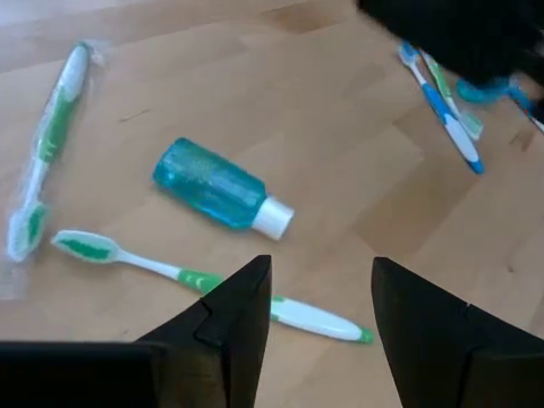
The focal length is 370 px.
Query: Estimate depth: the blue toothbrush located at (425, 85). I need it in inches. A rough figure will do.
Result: 16 inches
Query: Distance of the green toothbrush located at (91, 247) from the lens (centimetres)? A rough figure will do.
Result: 19 centimetres
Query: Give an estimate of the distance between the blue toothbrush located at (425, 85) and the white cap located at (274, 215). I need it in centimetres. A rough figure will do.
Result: 28 centimetres
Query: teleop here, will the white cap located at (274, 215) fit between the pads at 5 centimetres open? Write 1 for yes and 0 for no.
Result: 1
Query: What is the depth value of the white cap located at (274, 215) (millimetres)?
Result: 225 millimetres
